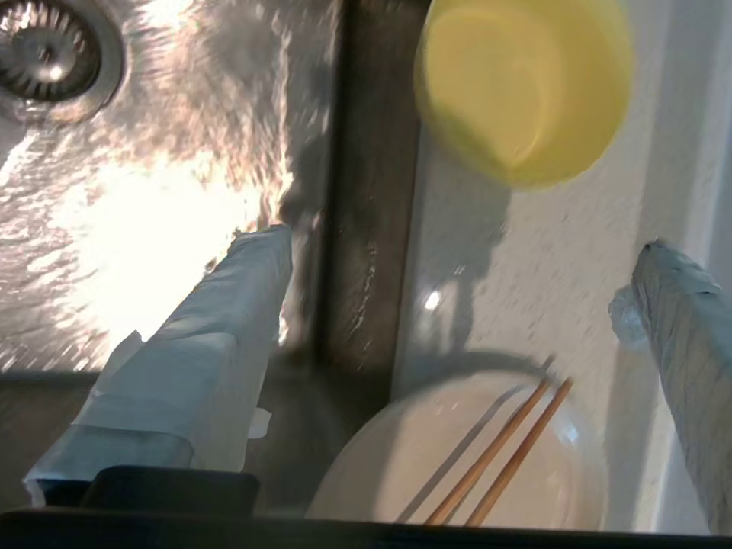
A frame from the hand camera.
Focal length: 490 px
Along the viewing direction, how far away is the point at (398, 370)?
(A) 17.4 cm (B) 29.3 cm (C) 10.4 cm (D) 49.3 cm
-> B
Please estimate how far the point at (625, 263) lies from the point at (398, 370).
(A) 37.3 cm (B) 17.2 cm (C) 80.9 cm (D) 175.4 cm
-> B
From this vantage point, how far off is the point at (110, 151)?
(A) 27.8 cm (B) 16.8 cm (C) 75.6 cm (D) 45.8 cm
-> D
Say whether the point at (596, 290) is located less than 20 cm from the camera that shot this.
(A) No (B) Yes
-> A
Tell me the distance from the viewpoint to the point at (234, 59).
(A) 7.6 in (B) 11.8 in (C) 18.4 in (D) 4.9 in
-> C
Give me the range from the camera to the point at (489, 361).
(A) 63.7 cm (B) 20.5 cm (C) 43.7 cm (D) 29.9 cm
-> D
